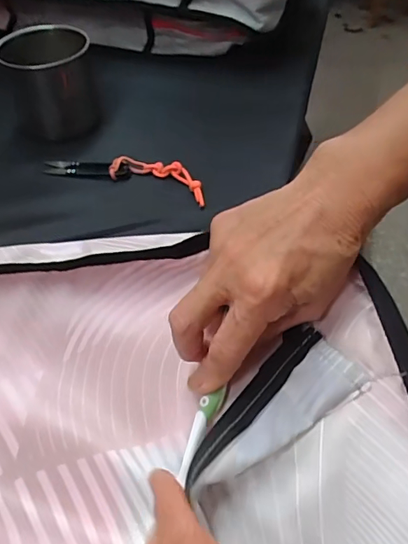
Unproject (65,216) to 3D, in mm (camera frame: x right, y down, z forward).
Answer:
(-141, -56, 467)

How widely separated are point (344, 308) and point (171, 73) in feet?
1.512

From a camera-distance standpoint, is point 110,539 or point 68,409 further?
point 68,409

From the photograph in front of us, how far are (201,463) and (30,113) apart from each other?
45.4cm

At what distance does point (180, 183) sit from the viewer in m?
0.478

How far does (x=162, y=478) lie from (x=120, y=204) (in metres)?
0.294

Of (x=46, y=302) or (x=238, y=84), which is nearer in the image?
(x=46, y=302)

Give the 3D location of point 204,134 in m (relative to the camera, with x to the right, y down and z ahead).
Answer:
(0.001, -0.180, 0.608)

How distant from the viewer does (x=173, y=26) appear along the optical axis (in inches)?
24.56

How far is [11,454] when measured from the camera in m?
0.265

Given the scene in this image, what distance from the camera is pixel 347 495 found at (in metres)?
0.245

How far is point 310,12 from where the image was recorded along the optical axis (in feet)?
2.586

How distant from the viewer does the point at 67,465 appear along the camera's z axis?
0.264 m

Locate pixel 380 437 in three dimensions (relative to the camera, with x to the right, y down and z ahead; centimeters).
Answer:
(9.0, 8.5, 24.6)

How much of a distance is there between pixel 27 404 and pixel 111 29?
59.5cm

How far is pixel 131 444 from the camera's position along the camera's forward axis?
0.907 feet

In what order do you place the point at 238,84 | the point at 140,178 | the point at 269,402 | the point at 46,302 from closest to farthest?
the point at 269,402 → the point at 46,302 → the point at 140,178 → the point at 238,84

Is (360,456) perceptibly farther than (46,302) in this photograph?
No

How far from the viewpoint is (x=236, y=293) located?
24.5cm

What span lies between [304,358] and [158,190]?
0.269 m

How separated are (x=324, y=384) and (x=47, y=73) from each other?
435mm

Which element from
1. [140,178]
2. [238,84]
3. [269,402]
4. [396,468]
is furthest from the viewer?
[238,84]

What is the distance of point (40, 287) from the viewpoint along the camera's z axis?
0.307 meters
